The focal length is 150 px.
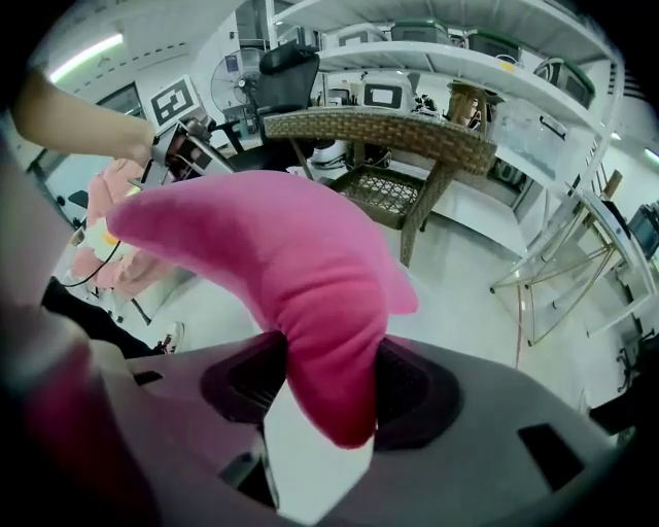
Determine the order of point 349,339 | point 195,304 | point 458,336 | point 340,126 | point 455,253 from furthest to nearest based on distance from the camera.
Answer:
point 455,253 > point 195,304 > point 458,336 > point 340,126 > point 349,339

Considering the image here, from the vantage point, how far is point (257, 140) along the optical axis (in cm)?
206.7

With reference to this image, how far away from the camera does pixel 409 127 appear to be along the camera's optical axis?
0.687ft

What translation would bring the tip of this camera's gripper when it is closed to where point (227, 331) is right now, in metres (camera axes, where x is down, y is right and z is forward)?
(0.275, -0.468, 0.495)

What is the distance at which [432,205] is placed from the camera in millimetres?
365

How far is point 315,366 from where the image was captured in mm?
72

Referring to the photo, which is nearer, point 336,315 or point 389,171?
point 336,315

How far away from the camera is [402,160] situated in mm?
1253

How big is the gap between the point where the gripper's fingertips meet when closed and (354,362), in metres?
0.04

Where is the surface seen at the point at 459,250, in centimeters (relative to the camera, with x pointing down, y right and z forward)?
(-6.4, 83.4, 84.1)

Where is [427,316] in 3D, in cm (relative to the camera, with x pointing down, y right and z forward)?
(25.8, 44.7, 62.8)

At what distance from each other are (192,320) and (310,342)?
0.95 metres

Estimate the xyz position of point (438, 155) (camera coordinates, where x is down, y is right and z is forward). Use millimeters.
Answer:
(-186, 191, 214)

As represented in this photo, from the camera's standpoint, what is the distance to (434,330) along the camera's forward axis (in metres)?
0.58

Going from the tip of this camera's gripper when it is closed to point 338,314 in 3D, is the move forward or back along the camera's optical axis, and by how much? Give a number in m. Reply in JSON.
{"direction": "back", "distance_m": 0.031}

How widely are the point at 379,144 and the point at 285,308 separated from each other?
1.123 feet

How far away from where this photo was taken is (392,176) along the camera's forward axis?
2.352 feet

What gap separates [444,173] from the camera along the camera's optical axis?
0.27 metres

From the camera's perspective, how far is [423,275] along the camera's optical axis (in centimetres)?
76.3

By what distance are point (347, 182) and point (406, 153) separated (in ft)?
3.25

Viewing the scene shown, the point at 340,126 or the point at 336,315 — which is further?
the point at 340,126

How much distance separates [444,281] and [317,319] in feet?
2.95

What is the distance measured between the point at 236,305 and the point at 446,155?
90.7 centimetres

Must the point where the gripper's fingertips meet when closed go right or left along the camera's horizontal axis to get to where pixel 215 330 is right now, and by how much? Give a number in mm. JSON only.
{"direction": "left", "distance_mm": 539}

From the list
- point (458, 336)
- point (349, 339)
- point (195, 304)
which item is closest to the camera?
point (349, 339)

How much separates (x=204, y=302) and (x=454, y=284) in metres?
1.35
